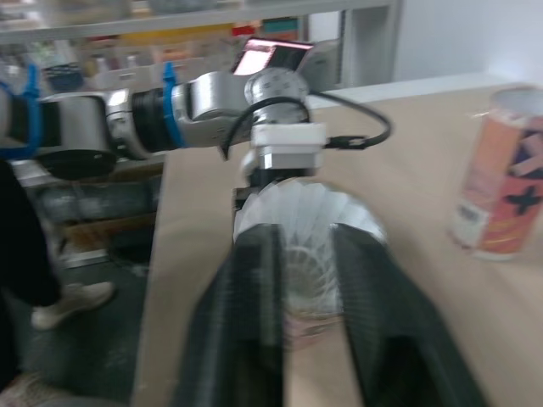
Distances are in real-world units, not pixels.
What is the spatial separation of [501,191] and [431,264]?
0.088 meters

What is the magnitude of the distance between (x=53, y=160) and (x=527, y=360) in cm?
39.5

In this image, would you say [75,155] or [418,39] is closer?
[75,155]

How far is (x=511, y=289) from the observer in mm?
275

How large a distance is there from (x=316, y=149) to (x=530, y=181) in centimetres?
16.1

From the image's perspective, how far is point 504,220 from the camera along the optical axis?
258mm

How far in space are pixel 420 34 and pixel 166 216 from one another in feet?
2.826

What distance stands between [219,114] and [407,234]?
0.217m

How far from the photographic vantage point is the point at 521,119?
22.6cm

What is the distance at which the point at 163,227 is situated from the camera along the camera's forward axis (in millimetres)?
373

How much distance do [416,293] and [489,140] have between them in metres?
0.238

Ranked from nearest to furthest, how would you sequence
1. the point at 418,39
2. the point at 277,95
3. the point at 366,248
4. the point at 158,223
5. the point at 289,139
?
the point at 366,248 < the point at 289,139 < the point at 277,95 < the point at 158,223 < the point at 418,39

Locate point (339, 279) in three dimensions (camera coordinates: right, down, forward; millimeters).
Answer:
(16, 19, 82)

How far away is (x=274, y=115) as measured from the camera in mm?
264

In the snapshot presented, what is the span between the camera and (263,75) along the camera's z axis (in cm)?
28.2

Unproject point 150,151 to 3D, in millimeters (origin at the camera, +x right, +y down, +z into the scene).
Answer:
(-114, -49, 310)

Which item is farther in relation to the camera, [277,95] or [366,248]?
[277,95]

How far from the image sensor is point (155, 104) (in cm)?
29.0

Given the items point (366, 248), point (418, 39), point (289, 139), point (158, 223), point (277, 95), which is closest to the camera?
point (366, 248)

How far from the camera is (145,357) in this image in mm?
251

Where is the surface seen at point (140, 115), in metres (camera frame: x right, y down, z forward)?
(-0.116, -0.077, 0.291)

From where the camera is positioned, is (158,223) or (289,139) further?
(158,223)

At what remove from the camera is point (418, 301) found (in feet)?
0.221
